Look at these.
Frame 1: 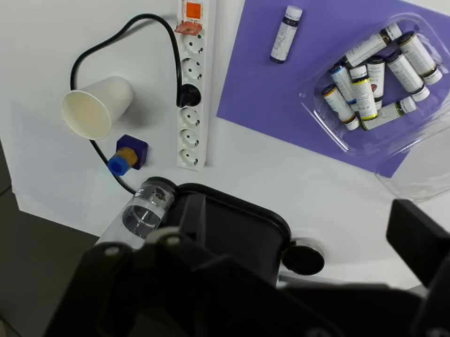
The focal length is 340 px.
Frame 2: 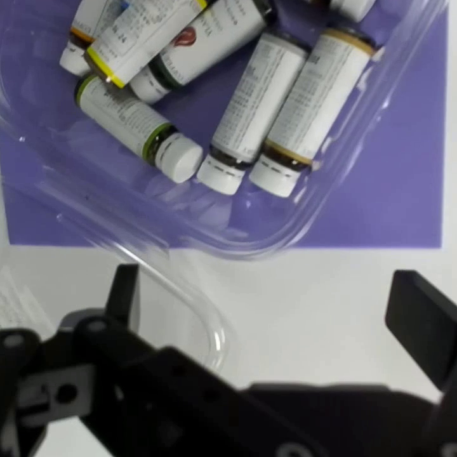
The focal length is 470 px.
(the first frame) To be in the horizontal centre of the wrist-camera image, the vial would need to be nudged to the left.
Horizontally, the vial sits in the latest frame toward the left.
